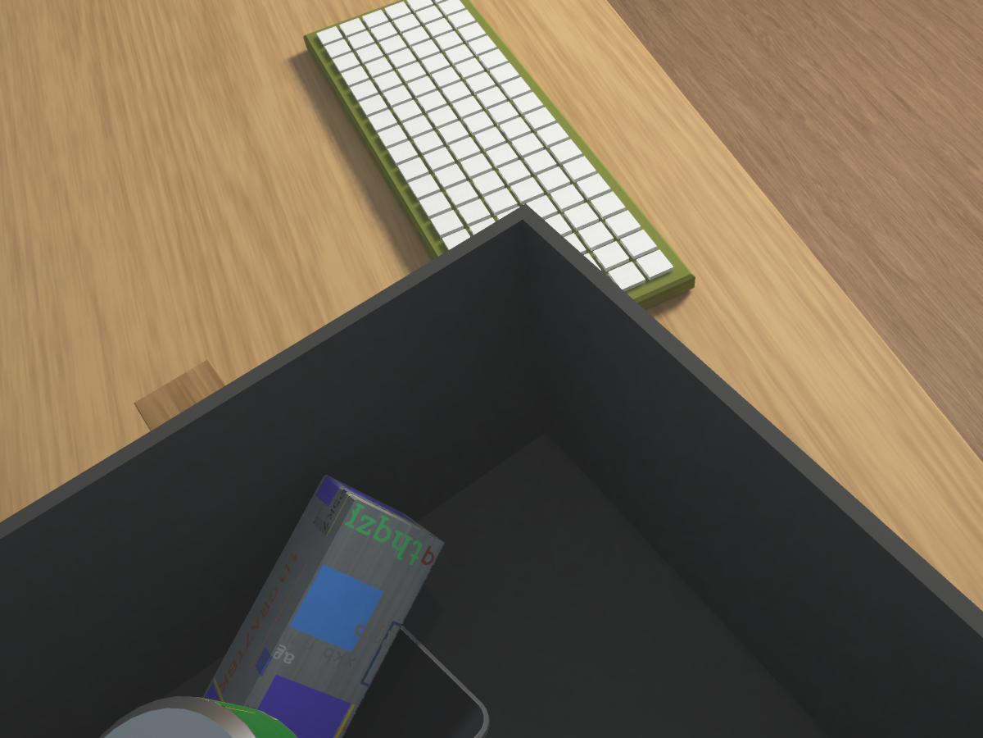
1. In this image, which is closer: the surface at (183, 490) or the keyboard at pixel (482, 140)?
surface at (183, 490)
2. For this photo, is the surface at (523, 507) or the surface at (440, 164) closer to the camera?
surface at (523, 507)
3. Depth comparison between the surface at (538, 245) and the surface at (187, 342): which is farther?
surface at (187, 342)
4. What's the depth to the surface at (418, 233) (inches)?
24.1
